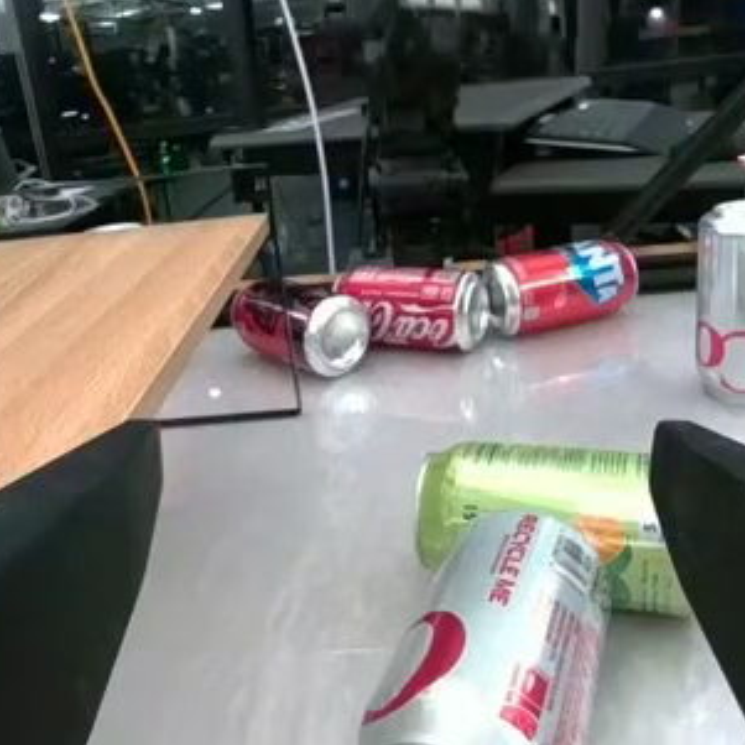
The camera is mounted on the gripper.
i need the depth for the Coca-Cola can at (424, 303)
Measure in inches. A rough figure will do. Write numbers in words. twenty-five inches
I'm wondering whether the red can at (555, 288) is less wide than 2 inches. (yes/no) no
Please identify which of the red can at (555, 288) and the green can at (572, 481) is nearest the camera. the green can
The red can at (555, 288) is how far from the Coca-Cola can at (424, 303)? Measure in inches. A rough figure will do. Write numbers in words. four inches
